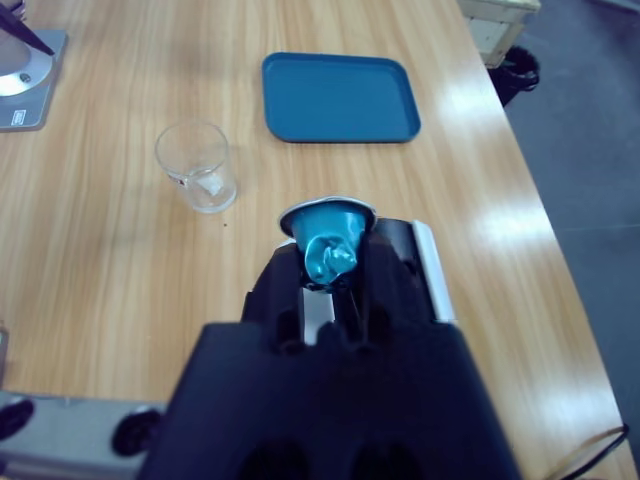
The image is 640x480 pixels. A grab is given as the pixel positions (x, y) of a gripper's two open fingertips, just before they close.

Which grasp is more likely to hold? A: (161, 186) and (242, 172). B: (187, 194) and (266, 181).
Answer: A

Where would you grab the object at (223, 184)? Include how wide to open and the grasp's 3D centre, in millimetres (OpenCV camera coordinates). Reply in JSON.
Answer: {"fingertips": [[163, 191], [244, 168]], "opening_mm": 87, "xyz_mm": [-134, -81, 323]}

